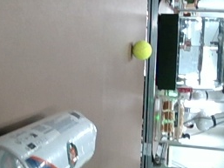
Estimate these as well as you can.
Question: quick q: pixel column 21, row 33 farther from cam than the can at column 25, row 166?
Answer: Yes

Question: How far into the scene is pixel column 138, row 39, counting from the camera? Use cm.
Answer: 127.9 cm

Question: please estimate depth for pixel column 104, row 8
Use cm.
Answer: 73.9 cm

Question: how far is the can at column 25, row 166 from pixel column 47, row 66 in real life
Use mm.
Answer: 211 mm

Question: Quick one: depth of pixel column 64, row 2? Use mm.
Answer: 505 mm

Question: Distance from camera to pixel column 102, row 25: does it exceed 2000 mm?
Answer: No

